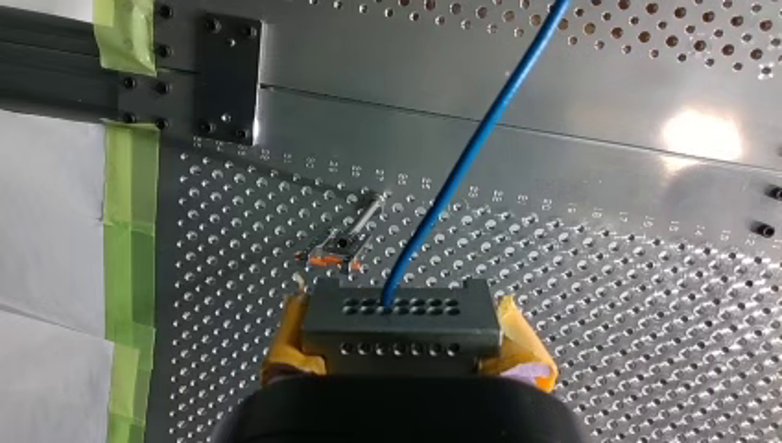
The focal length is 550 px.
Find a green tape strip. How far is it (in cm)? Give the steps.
Pixel: (126, 59)
Endpoints: (96, 37), (152, 37)
Size in the image = 152 - 96 = 56 px
True size: about 4.7 cm
Distance = focal length * true size / size in the image = 550 * 4.7 / 56 = 46.2 cm
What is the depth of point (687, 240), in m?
0.445
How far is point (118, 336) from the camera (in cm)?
54.3
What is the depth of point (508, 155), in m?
0.446
